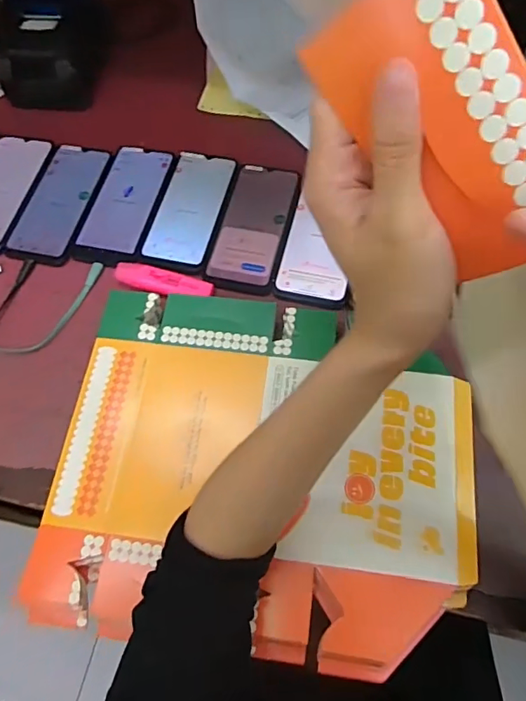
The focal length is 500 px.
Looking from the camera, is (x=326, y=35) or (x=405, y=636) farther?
(x=405, y=636)

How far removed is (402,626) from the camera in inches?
15.03

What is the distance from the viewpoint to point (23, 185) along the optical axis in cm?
58.8

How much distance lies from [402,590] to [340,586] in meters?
0.050

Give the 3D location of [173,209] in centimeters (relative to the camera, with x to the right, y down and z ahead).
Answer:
(-10.1, -16.0, 56.4)

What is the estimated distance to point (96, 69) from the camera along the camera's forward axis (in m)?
0.653

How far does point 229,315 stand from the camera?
48.7 cm

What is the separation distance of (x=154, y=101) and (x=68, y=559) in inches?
21.31

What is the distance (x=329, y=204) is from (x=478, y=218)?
0.181ft

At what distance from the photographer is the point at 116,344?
471 millimetres

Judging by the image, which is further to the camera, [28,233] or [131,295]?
[28,233]

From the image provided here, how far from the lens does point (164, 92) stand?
641mm

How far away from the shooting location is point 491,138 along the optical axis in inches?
6.54

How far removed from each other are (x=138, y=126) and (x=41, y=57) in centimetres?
13.9

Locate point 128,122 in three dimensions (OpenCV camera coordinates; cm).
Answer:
(-17.0, -28.9, 62.9)

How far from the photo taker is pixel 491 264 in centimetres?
19.4

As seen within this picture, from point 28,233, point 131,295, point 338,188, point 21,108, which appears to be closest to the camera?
point 338,188

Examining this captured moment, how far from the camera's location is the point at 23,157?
1.992 ft

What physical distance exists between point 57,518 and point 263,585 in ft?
0.581

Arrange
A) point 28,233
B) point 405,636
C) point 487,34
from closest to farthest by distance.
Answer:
point 487,34 → point 405,636 → point 28,233

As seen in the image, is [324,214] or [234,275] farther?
[234,275]

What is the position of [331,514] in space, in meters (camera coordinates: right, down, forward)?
(0.055, 0.132, 0.400)

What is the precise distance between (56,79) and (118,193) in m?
0.177
